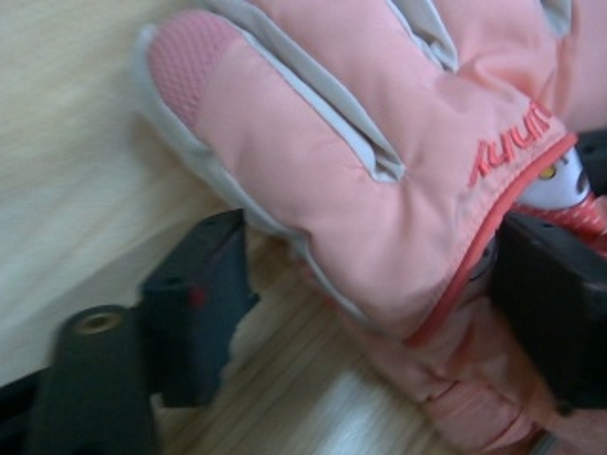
Estimate the camera's range to the glove at (x=359, y=122).
Answer:
3.6 inches
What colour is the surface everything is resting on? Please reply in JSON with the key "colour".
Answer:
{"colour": "light brown"}
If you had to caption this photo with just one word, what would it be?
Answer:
Glove
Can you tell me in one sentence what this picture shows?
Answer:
A padded pink glove with pale grey trim lies on a light wood-grain surface, with black gripper parts in view around it.
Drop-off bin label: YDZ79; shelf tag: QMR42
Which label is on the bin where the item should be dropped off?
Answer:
The drop-off bin is labelled YDZ79.
